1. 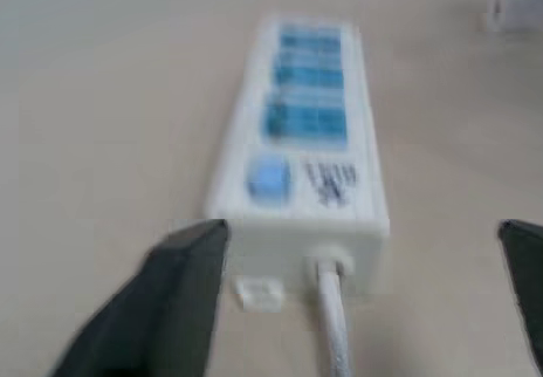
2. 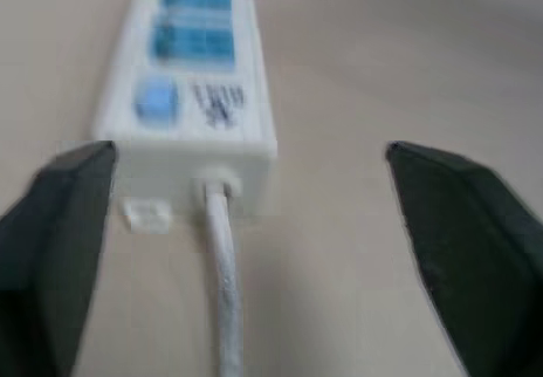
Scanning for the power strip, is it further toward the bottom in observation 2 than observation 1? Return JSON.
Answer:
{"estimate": "no"}
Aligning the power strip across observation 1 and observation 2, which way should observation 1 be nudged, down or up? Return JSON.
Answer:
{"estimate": "up"}
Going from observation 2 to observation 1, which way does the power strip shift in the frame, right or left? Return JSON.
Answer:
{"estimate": "right"}
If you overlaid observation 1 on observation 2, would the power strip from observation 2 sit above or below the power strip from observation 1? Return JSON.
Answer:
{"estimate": "above"}
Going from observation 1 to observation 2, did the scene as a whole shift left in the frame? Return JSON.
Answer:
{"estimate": "yes"}
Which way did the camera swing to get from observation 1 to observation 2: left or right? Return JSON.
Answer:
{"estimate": "right"}
